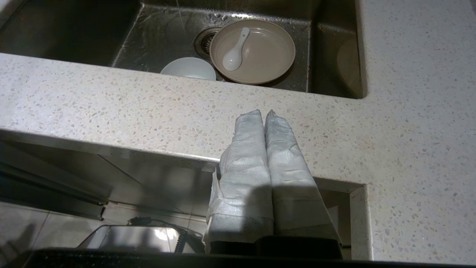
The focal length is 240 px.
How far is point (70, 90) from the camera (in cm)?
29.4
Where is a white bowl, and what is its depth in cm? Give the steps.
Location: (189, 67)
Edge pixels: (167, 64), (214, 70)
Apparent size = sqrt((214 - 167)^2 + (70 - 64)^2) = 47 px
True size: about 10.8 cm
Depth = focal length * true size / apparent size = 240 * 10.8 / 47 = 55.1 cm
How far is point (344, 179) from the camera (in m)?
0.246
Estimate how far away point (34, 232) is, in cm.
102.2
